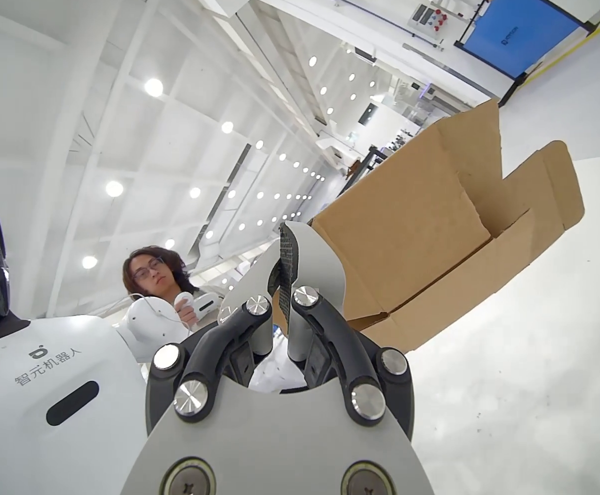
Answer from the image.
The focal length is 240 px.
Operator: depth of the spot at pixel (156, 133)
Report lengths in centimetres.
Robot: 338.0cm
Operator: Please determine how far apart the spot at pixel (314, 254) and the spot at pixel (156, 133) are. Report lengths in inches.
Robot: 169.2in
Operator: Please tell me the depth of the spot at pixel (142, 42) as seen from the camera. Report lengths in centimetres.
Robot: 258.2cm
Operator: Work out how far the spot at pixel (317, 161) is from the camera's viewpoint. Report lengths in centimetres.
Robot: 628.8cm
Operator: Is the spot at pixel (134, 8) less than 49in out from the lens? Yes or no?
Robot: no
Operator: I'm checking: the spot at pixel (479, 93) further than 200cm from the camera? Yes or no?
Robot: yes
